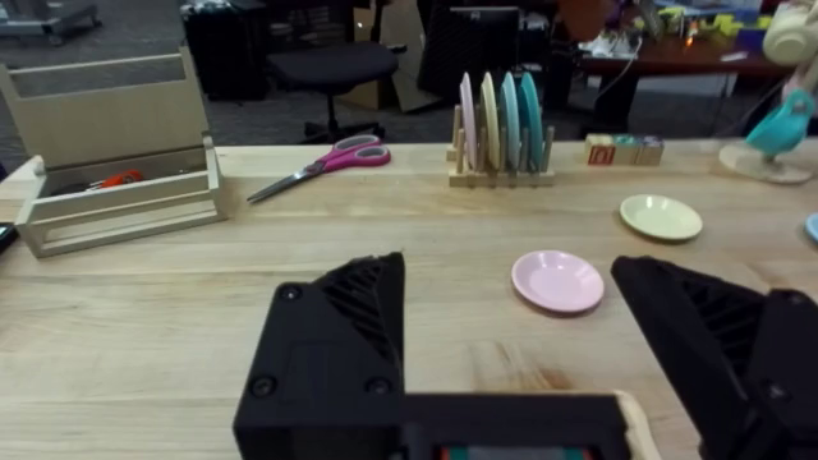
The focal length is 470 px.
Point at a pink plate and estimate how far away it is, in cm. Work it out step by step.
Position in the image: (555, 279)
Edges: (513, 266), (601, 295)
Apparent span = √((601 − 513)² + (295 − 266)²) = 93 px
True span ≈ 7.9 cm
Distance from the camera = focal length × true span ÷ apparent span = 470 × 7.9 ÷ 93 = 39.9 cm
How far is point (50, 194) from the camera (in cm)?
53.4
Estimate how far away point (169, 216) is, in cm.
51.2
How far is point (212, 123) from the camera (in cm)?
271.0
